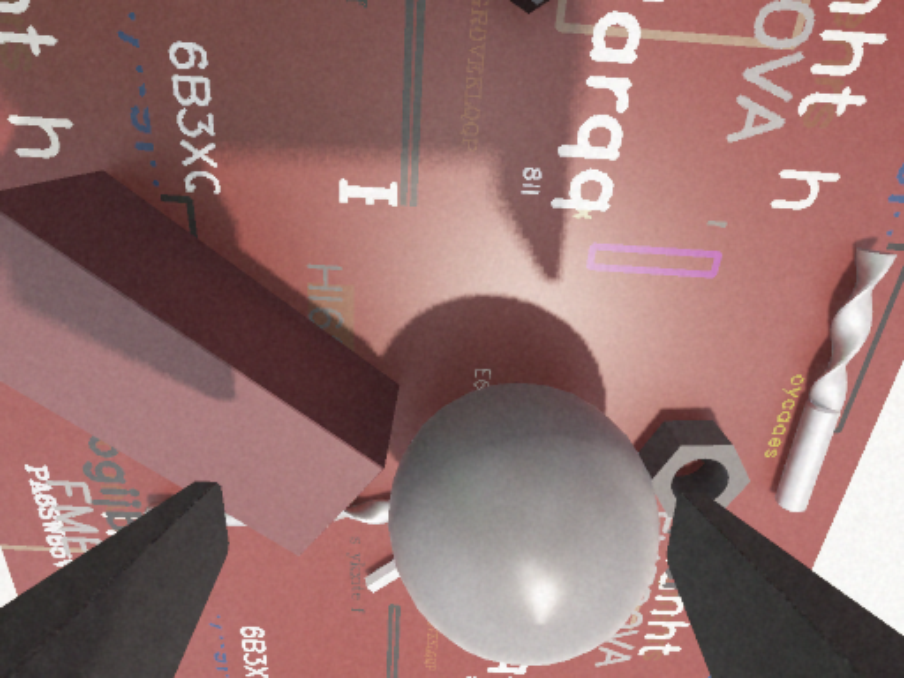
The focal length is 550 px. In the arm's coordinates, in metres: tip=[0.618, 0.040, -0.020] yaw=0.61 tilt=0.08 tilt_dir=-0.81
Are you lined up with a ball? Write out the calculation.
Ball: pixel (523, 525)
Where the gripper would land: (449, 345)
Error right in the picture ≈ 0.015 m
Error up in the picture ≈ -0.012 m
Picture right, in the arm's axes = (cos(yaw), sin(yaw)) = (cos(0.61), sin(0.61)) = (0.820, 0.573)
Picture up, in the arm's axes = (-sin(yaw), cos(yaw)) = (-0.573, 0.820)
Move = error right * picture right + error up * picture up = 0.015 * (0.820, 0.573) + (-0.012) * (-0.573, 0.820) = (0.019, -0.001) m
Goal = tip + move = (0.618, 0.040) + (0.019, -0.001) = (0.637, 0.039) m
Distance to move = sqrt(0.019^2 + (-0.001)^2) = 0.019 m
Lined up (within 0.02 m)? 0.019 < 0.02, so yes
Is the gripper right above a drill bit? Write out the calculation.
Drill bit: pixel (830, 384)
Where the gripper would land: (449, 345)
Error right in the picture ≈ 0.108 m
Error up in the picture ≈ -0.007 m
Picture right, in the arm's axes = (cos(yaw), sin(yaw)) = (cos(0.61), sin(0.61)) = (0.820, 0.573)
Picture up, in the arm's axes = (-sin(yaw), cos(yaw)) = (-0.573, 0.820)
Move = error right * picture right + error up * picture up = 0.108 * (0.820, 0.573) + (-0.007) * (-0.573, 0.820) = (0.093, 0.056) m
Goal = tip + move = (0.618, 0.040) + (0.093, 0.056) = (0.711, 0.096) m
Distance to move = sqrt(0.093^2 + 0.056^2) = 0.109 m
Lined up (within 0.02 m)? 0.109 >= 0.02, so no
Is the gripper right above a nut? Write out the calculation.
Nut: pixel (685, 447)
Where the gripper would land: (449, 345)
Error right in the picture ≈ 0.067 m
Error up in the picture ≈ -0.024 m
Picture right, in the arm's axes = (cos(yaw), sin(yaw)) = (cos(0.61), sin(0.61)) = (0.820, 0.573)
Picture up, in the arm's axes = (-sin(yaw), cos(yaw)) = (-0.573, 0.820)
Move = error right * picture right + error up * picture up = 0.067 * (0.820, 0.573) + (-0.024) * (-0.573, 0.820) = (0.069, 0.019) m
Goal = tip + move = (0.618, 0.040) + (0.069, 0.019) = (0.687, 0.059) m
Distance to move = sqrt(0.069^2 + 0.019^2) = 0.072 m
Lined up (within 0.02 m)? 0.072 >= 0.02, so no
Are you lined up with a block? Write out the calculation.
Block: pixel (184, 359)
Where the gripper would land: (449, 345)
Error right in the picture ≈ -0.056 m
Error up in the picture ≈ 0.015 m, ignoring height (the point only appears below the landing spot because of the viewpoint)
Picture right, in the arm's axes = (cos(yaw), sin(yaw)) = (cos(0.61), sin(0.61)) = (0.820, 0.573)
Picture up, in the arm's axes = (-sin(yaw), cos(yaw)) = (-0.573, 0.820)
Move = error right * picture right + error up * picture up = -0.056 * (0.820, 0.573) + 0.015 * (-0.573, 0.820) = (-0.055, -0.020) m
Goal = tip + move = (0.618, 0.040) + (-0.055, -0.020) = (0.563, 0.020) m
Distance to move = sqrt((-0.055)^2 + (-0.020)^2) = 0.059 m
Lined up (within 0.02 m)? 0.059 >= 0.02, so no
